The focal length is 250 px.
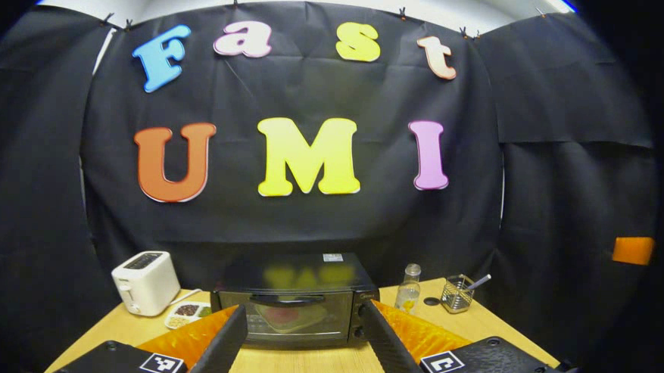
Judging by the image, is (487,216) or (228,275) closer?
(228,275)

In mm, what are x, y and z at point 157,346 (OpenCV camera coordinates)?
(-76, 80, 63)

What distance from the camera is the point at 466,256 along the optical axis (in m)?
0.860

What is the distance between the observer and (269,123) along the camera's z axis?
0.744 m

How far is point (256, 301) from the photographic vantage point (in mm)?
367

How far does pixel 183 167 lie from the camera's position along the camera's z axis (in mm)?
681

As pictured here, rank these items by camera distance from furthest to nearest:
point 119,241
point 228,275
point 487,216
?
point 487,216
point 119,241
point 228,275

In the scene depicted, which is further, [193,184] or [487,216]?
[487,216]

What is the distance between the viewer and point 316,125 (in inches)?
30.53

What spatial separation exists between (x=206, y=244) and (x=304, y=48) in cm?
86.5

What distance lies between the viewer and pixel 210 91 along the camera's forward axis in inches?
27.41

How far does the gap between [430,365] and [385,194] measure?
770mm

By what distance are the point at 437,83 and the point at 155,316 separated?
1363 millimetres

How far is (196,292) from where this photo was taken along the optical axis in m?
0.627

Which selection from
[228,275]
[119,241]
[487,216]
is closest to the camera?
[228,275]

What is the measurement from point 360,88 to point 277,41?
370 mm

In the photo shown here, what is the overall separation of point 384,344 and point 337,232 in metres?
0.687

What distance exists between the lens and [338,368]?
1.159 feet

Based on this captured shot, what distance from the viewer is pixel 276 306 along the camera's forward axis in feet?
1.221

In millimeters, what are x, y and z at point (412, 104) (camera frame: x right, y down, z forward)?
(309, -355, 841)

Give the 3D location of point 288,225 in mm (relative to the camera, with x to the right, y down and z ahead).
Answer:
(-136, 141, 748)

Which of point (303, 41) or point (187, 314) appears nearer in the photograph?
point (187, 314)

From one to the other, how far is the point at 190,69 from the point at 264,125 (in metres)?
0.401
